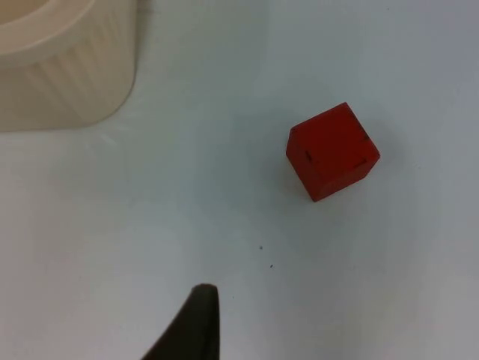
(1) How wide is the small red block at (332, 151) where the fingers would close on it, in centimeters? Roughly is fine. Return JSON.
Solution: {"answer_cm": 7}
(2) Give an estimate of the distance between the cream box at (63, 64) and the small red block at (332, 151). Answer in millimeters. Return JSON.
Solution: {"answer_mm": 194}
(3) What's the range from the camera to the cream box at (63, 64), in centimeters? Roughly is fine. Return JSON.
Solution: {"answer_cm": 30}
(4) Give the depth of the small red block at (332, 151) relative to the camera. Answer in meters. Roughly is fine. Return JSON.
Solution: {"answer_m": 0.34}
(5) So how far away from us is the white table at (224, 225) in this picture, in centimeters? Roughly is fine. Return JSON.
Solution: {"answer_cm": 37}
